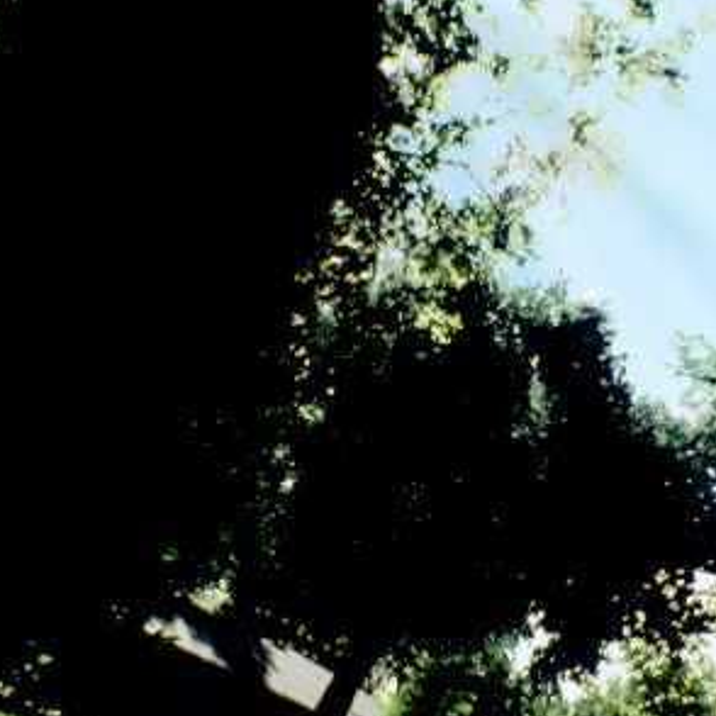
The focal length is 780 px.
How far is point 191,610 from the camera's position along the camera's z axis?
41372mm

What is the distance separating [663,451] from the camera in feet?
104

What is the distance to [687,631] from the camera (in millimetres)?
29449

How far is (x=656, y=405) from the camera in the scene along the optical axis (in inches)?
1303

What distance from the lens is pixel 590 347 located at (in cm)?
3492

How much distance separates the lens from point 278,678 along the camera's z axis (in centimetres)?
4189

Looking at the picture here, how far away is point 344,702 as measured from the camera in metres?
35.7
